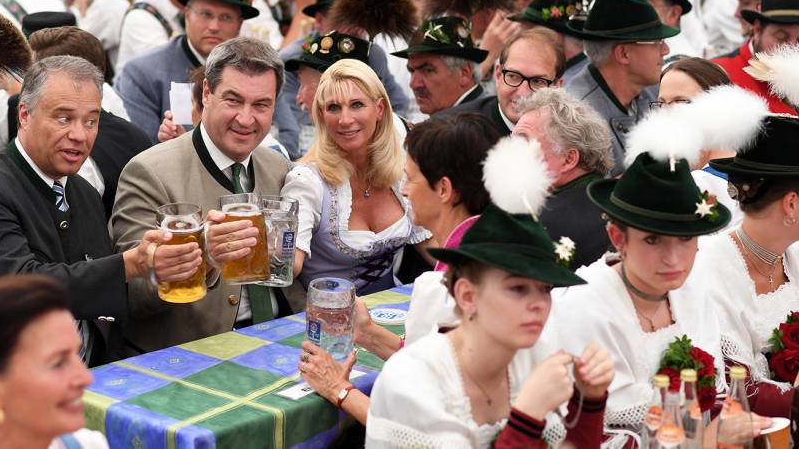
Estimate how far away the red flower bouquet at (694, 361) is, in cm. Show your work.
Endpoints: (663, 352), (716, 395)
Actual span ≈ 21.5 cm
Span in the image = √((716 − 663)² + (395 − 352)²) = 68 px
Focal length ≈ 1120 px
Depth = focal length × actual span / span in the image = 1120 × 21.5 / 68 = 354.1 cm
